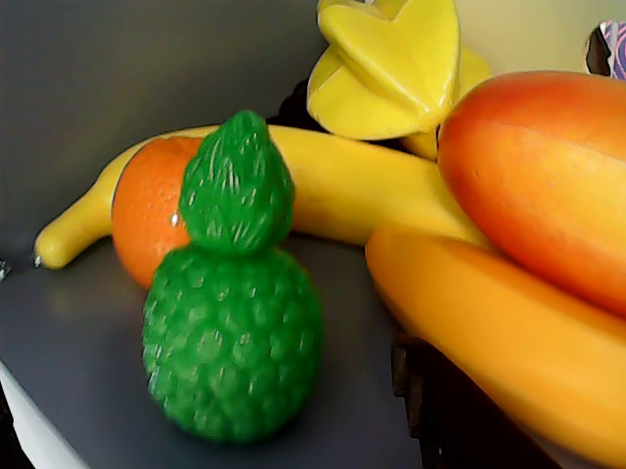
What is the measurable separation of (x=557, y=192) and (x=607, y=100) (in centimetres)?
2.4

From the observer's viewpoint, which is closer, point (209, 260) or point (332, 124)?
point (209, 260)

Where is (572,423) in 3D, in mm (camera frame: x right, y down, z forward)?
(47, 38, 123)

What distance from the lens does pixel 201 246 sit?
128 mm

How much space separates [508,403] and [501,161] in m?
0.053

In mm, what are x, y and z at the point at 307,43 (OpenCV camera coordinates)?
(-13, -87, 295)

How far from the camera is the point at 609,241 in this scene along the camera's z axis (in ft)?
0.414

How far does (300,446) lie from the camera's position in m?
0.147

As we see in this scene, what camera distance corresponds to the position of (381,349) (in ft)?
0.592

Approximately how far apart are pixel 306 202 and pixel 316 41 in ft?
0.374

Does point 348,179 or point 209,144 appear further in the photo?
point 348,179

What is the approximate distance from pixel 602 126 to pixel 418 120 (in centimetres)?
7.7

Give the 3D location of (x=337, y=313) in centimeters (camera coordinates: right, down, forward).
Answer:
(0.1, 2.5, 19.5)

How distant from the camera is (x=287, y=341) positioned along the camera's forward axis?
0.415 feet

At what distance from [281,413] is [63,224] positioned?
0.395 ft

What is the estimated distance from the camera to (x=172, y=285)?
0.127 meters

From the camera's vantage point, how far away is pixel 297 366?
130 mm

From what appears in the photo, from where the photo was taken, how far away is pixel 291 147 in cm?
22.0

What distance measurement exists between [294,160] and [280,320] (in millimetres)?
100

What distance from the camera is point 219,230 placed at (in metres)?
0.124

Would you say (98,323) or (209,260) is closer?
(209,260)
